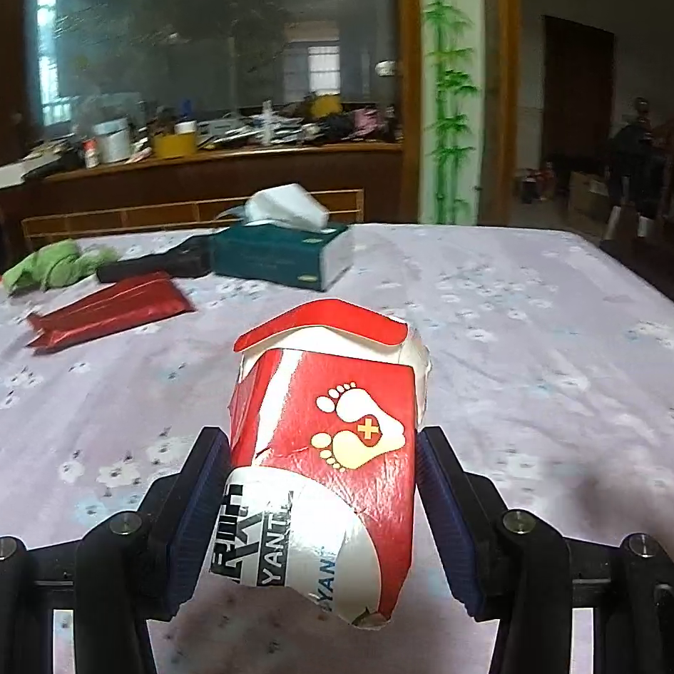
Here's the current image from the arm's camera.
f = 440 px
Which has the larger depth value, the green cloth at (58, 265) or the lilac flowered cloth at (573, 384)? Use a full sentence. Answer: For the green cloth at (58, 265) versus the lilac flowered cloth at (573, 384), the deeper object is the green cloth.
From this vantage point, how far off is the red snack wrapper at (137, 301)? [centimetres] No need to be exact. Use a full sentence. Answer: The depth at the red snack wrapper at (137, 301) is 42 centimetres.
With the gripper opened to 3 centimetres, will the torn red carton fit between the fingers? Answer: no
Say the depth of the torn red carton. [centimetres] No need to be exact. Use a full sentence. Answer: Measured from the camera, the torn red carton is 11 centimetres away.
